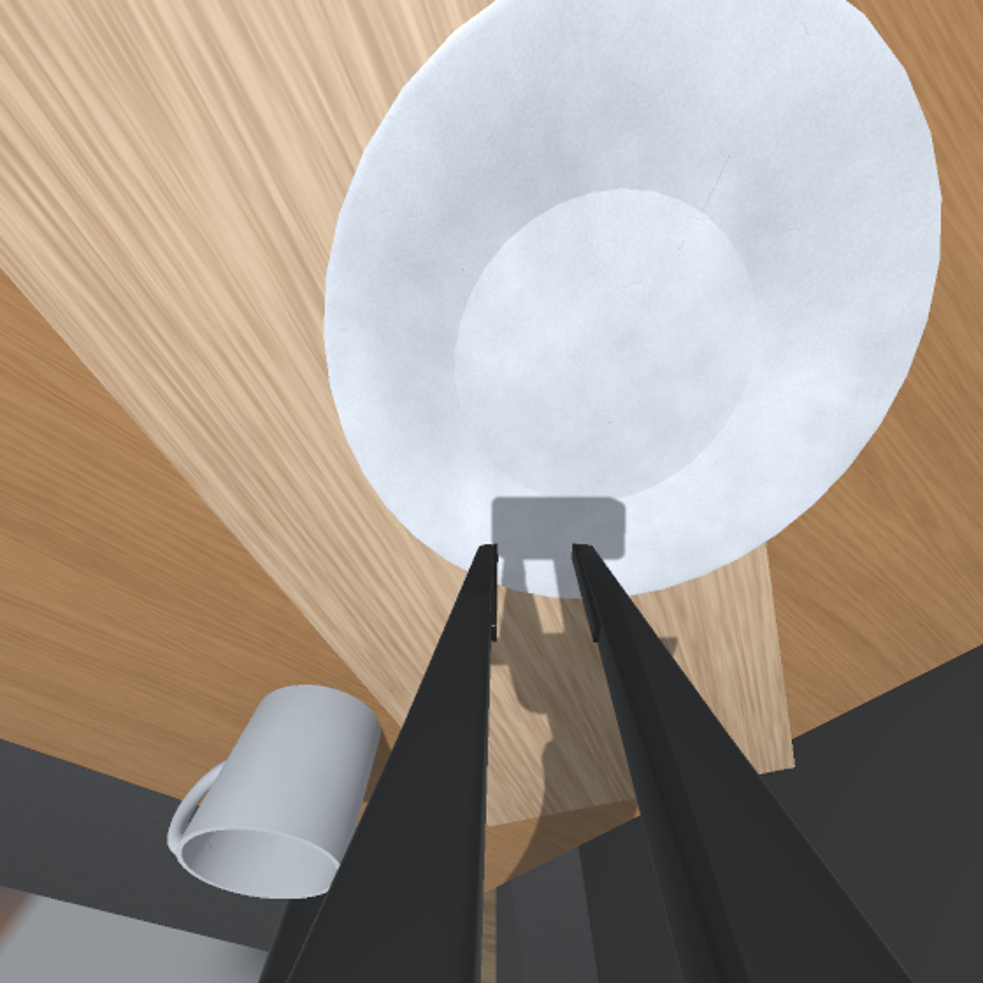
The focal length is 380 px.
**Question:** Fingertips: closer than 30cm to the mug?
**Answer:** yes

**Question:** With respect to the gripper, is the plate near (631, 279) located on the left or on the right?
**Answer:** right

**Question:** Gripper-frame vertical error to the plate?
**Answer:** 7.4cm up

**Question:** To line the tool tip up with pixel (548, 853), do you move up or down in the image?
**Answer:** down

